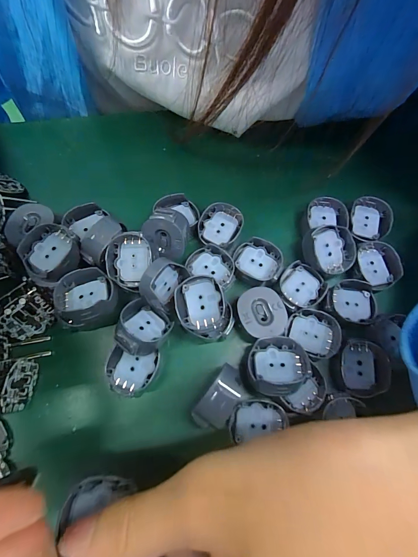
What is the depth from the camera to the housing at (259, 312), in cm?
16.0
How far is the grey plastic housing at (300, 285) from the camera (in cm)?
16.7
